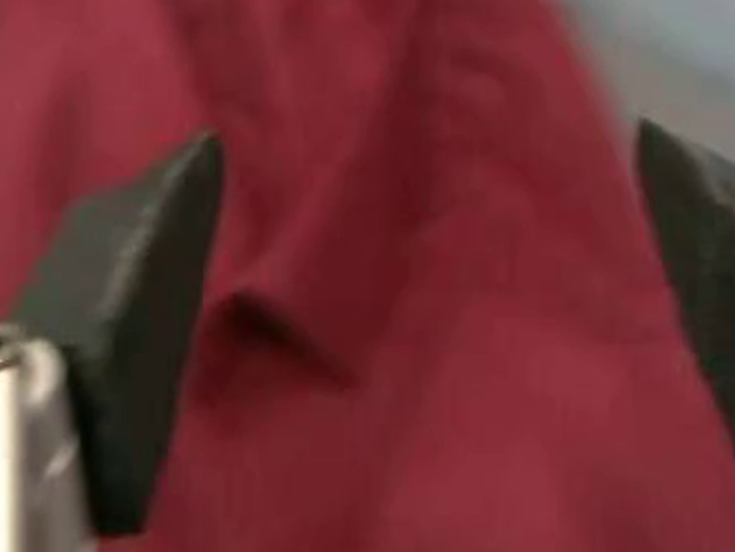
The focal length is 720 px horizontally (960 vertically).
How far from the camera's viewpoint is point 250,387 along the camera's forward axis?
0.254 metres

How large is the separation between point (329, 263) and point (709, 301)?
6.65 inches

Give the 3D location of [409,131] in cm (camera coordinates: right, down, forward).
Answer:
(1.9, -4.8, 31.2)

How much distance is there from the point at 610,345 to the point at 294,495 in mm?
134

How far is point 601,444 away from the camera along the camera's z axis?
268 mm

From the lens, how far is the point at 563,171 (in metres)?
0.319

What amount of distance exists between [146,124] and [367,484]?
14.1 cm

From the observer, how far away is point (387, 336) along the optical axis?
27.8 cm

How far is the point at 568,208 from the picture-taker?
0.316 meters

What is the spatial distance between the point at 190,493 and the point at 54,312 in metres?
0.152

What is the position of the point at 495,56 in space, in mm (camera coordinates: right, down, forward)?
(62, -80, 338)

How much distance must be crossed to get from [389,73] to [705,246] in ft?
0.712

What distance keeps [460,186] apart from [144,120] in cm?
13.6

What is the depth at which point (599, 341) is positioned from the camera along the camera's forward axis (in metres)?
0.290

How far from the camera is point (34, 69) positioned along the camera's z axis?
0.293 meters

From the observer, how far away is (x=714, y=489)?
0.264 metres

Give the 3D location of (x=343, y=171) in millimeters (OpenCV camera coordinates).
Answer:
(-9, -31, 279)

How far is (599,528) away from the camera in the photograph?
0.831ft
